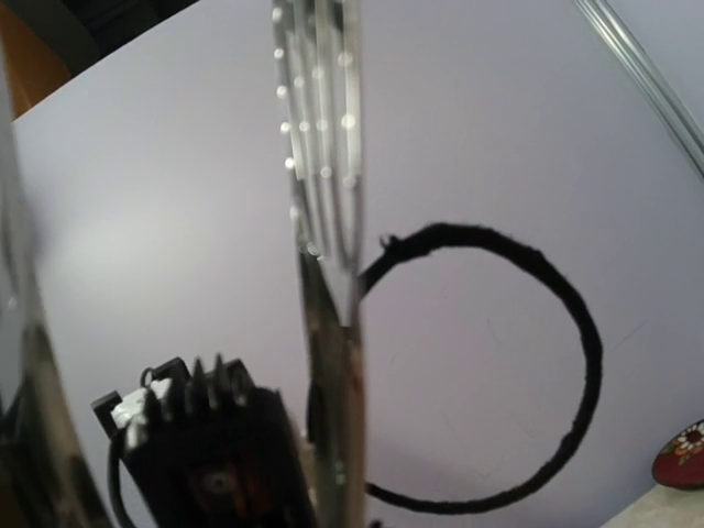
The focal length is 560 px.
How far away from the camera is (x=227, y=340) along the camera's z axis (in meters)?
0.730

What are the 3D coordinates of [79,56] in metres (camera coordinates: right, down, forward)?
(-1.150, -0.896, 2.199)

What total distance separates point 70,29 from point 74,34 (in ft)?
0.107

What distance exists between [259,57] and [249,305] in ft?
1.169

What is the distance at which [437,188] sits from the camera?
2.495 ft

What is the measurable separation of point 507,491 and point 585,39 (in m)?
0.676

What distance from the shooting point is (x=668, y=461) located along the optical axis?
0.665 meters

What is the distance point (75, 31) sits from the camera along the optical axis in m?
2.126

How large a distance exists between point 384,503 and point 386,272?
308mm

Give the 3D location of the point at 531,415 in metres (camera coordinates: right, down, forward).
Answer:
(0.249, 0.203, 0.721)

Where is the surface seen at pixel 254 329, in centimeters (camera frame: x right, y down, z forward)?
(-12.1, 8.6, 73.2)

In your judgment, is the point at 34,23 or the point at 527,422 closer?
the point at 527,422

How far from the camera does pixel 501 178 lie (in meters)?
0.763

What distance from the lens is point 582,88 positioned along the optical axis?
782 mm

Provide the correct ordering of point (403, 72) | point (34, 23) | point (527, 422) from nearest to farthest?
point (527, 422) → point (403, 72) → point (34, 23)

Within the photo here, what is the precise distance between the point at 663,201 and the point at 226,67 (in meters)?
0.671

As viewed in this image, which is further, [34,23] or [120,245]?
[34,23]

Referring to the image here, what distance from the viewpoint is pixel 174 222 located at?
0.752 meters

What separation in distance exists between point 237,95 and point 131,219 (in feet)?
0.756

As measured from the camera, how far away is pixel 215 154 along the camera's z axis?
764 mm

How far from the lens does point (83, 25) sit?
2227 millimetres

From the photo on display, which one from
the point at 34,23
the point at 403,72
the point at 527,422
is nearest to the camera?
the point at 527,422

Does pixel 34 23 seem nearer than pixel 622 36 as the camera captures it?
No
